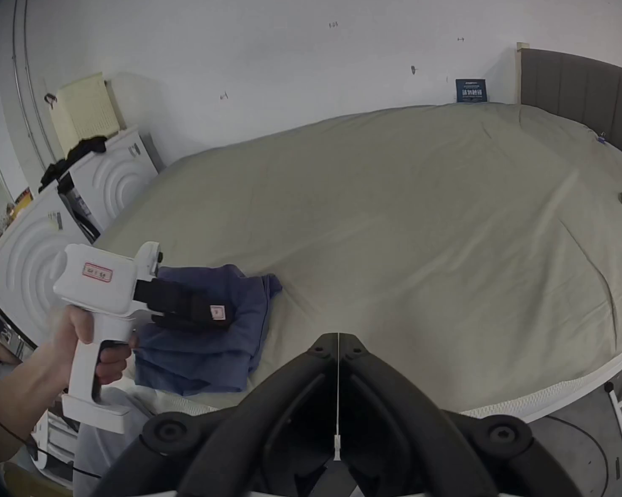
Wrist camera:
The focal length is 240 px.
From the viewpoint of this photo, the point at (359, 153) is 595 mm away.
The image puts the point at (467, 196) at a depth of 359 mm.
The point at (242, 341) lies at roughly 257 mm from the camera.
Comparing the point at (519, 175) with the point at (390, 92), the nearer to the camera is the point at (519, 175).
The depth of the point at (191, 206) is 647 mm.
